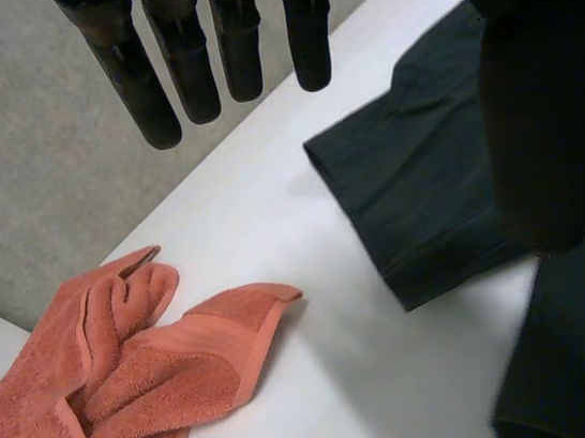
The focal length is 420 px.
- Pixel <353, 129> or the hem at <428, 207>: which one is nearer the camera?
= hem at <428, 207>
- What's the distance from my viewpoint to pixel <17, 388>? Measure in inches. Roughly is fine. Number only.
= 15
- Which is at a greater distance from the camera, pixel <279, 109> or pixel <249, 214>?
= pixel <279, 109>
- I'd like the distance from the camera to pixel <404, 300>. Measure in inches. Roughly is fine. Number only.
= 10
